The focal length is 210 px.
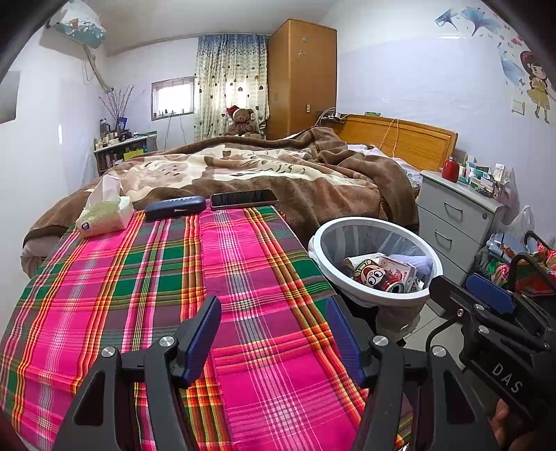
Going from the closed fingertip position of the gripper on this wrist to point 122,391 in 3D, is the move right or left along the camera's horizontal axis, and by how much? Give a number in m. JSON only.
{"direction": "left", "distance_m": 0.054}

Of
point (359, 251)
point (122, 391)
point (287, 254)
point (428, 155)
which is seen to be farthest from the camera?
point (428, 155)

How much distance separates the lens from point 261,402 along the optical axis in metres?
0.14

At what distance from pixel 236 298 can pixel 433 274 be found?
315 mm

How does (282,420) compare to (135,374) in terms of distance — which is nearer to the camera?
(135,374)

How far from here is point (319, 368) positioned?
17.1 centimetres

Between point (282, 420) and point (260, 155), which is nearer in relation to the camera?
point (282, 420)

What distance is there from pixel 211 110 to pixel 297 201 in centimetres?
220.9

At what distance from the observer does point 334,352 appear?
0.607 ft

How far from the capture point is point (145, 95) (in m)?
1.78

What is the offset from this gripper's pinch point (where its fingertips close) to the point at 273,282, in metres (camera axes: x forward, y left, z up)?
(0.141, 0.002, -0.015)

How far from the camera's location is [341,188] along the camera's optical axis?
2.597 ft

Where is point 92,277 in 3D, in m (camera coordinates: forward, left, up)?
(0.254, 0.303, -0.055)

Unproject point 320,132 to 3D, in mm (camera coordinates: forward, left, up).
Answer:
(1533, -363, 902)

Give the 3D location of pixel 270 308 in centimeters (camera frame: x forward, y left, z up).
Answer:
(23.6, 0.6, -7.4)

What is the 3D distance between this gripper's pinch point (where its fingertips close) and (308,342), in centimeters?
9.8

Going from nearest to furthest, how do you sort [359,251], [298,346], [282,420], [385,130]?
[282,420], [298,346], [359,251], [385,130]

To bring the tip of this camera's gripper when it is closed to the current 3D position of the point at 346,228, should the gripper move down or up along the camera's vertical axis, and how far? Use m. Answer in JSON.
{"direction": "up", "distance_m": 0.067}

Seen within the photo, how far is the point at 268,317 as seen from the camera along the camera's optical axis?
0.735 ft

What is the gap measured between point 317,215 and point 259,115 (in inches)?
86.93

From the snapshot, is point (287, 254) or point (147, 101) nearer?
point (287, 254)

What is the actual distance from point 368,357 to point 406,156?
1.46m

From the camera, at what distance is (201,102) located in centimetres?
202.9

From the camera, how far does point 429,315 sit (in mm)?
763

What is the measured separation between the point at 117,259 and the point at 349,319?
37.2 centimetres

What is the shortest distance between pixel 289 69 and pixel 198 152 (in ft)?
4.03

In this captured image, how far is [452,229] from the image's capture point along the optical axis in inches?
25.40
